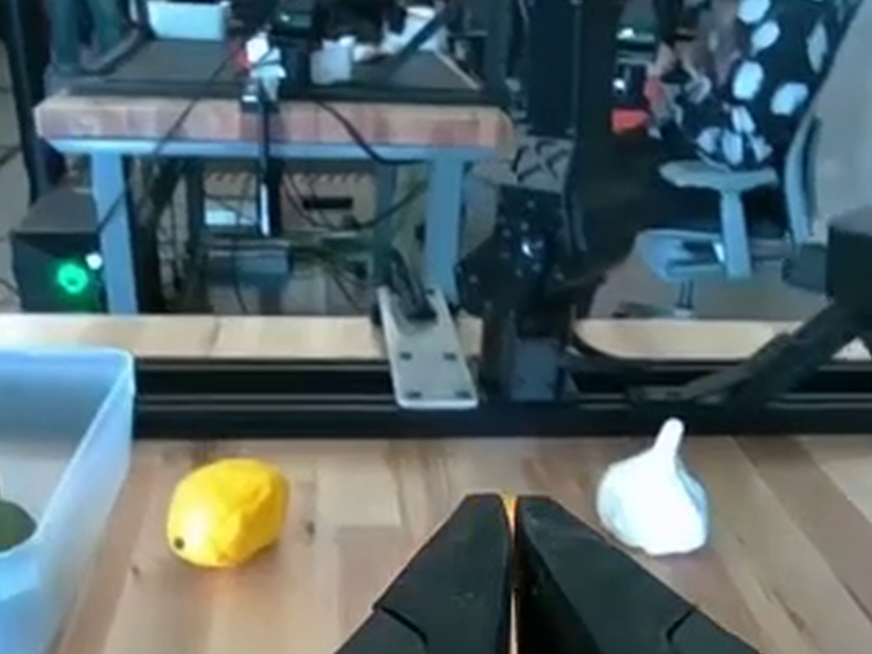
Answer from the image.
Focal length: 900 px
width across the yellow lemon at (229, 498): 2.1 in.
